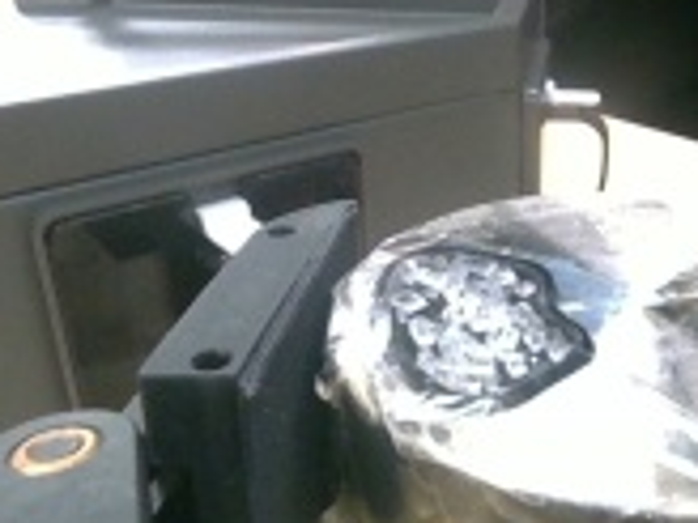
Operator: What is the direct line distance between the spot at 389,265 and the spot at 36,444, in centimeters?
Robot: 3.6cm.
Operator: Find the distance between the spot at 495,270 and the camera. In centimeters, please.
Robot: 9.1cm.
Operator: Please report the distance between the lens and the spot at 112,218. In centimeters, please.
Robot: 24.5cm.
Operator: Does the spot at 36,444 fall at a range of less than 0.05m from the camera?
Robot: No.
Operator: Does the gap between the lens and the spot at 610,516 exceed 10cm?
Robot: No.
